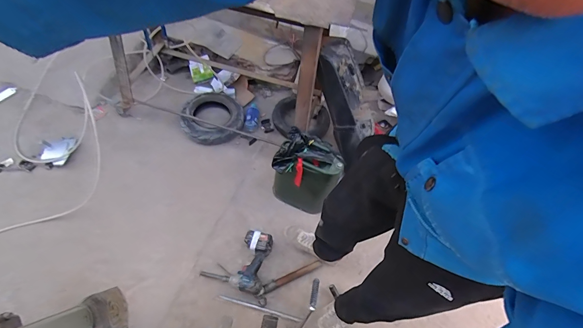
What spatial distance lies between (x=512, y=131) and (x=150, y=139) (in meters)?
1.841

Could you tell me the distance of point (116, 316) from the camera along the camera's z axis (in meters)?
1.004

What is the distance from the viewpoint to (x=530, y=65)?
6.26 inches

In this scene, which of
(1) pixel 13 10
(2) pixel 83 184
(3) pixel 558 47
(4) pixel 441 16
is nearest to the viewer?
(3) pixel 558 47

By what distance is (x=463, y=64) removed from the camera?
20.5 centimetres

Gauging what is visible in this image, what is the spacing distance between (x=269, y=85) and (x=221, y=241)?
113.4 centimetres

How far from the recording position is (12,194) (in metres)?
1.503

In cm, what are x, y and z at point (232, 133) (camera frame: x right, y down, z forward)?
(-34.3, -17.9, 178.7)

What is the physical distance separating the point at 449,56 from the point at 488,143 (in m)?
0.073

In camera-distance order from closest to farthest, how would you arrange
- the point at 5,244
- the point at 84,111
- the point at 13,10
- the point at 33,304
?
1. the point at 13,10
2. the point at 33,304
3. the point at 5,244
4. the point at 84,111

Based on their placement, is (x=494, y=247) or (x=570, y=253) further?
(x=494, y=247)

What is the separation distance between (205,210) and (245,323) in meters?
0.542

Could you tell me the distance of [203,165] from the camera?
167.5 centimetres

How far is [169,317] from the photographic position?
1226 mm

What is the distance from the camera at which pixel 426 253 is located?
546 millimetres

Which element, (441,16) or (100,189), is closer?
(441,16)

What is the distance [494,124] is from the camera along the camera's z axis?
226 mm

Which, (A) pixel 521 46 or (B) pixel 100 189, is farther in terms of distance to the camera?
(B) pixel 100 189

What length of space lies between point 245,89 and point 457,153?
190.1cm

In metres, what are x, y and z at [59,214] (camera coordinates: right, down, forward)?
(-1.113, 0.243, 1.453)

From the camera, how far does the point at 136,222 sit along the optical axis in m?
1.413

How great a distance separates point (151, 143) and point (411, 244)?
158.1 centimetres

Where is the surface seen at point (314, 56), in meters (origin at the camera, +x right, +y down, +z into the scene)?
(0.094, -0.438, 1.267)
